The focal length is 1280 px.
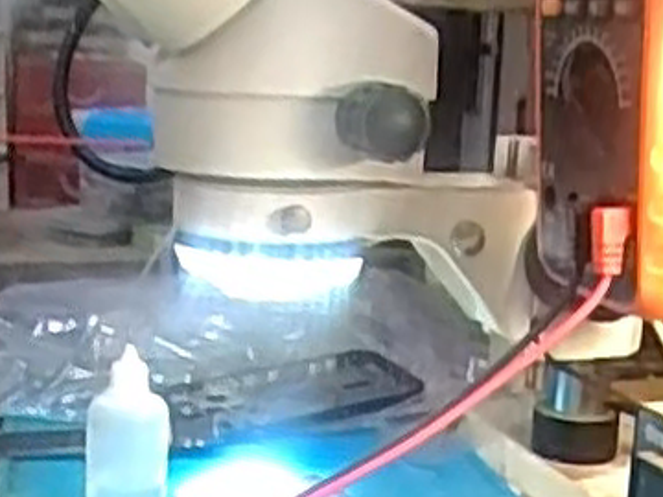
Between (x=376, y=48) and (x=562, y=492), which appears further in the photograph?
(x=562, y=492)

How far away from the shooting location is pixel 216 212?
57.4cm

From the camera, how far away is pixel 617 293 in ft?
1.525

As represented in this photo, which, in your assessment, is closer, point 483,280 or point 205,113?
point 205,113

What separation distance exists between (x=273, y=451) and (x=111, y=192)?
1.756 feet

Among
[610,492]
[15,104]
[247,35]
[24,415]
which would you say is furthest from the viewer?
[15,104]

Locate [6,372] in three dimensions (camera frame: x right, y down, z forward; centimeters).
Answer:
(-19.0, 7.3, 74.8)

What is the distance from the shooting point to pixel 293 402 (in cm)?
75.2

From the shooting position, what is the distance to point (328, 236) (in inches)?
22.33

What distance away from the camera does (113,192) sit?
1.185 meters

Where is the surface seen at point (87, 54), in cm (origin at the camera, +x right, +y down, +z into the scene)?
(-24.5, -19.4, 130.2)

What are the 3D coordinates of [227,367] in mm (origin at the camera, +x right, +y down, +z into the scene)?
(-63, 72, 780)

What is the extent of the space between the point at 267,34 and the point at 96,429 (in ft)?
0.597

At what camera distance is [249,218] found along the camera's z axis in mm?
567

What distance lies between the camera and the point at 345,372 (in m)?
0.792

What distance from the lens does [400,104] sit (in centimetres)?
52.3

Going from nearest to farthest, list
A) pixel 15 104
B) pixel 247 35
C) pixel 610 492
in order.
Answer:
pixel 247 35
pixel 610 492
pixel 15 104

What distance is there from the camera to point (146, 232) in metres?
1.139

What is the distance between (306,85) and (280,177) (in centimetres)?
4.1

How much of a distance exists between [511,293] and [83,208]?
2.304ft

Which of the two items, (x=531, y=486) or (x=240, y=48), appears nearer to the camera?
(x=240, y=48)

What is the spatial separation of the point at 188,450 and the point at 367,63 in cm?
25.1

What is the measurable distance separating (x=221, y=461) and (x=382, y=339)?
199 mm
